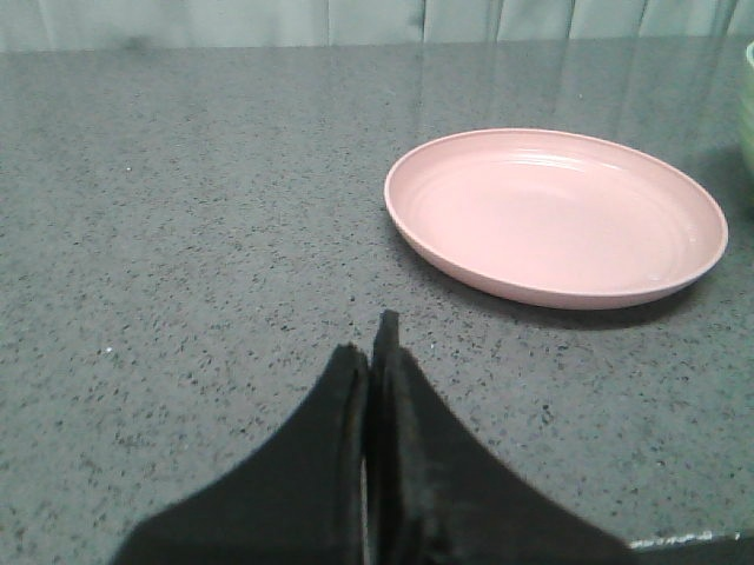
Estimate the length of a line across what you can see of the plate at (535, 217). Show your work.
Physical size ≈ 18.6 cm
Edges: (384, 190), (724, 247)
Size in the image = √((724 − 384)² + (247 − 190)²) = 345 px
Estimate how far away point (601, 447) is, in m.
0.233
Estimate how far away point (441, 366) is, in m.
0.268
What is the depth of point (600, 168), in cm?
40.7
